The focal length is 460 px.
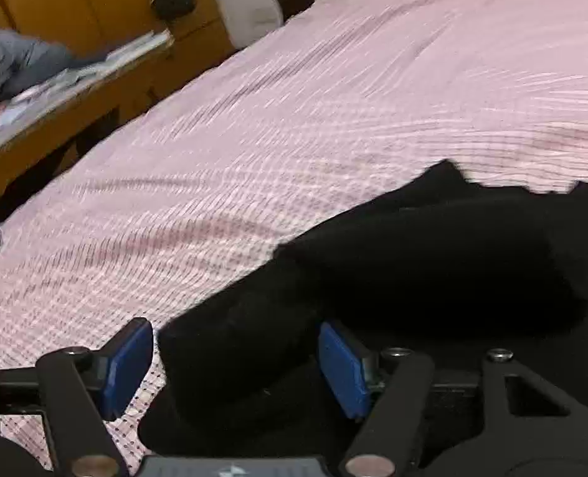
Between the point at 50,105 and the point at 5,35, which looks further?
the point at 5,35

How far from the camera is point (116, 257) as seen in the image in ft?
1.397

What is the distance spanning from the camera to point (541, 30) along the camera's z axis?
0.625 meters

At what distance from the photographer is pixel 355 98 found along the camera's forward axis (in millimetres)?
569

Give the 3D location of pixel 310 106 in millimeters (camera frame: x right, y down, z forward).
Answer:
(23, -171, 588)

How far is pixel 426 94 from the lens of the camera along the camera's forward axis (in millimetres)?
524

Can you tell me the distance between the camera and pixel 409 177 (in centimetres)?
38.2

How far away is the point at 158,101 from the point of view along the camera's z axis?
0.996 m

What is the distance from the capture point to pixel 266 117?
59.8 cm

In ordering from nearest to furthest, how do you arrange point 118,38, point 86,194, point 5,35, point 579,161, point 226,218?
point 579,161 < point 226,218 < point 86,194 < point 5,35 < point 118,38

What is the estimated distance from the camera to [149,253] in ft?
1.369

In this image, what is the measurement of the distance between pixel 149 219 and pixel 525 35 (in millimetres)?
622

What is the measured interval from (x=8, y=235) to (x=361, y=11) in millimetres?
849

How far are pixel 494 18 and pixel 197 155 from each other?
0.595 meters

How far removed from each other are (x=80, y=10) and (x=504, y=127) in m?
2.056

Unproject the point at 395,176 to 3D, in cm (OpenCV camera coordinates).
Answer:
(8.7, -5.2, 39.0)

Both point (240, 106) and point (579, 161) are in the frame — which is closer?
point (579, 161)

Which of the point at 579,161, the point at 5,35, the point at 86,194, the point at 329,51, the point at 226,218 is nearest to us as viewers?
the point at 579,161

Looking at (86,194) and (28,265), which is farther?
(86,194)

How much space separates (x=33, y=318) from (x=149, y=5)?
2.174 meters

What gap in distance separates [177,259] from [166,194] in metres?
0.122

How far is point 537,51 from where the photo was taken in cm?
55.2

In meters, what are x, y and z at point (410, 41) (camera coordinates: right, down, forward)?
(0.204, -0.329, 0.725)
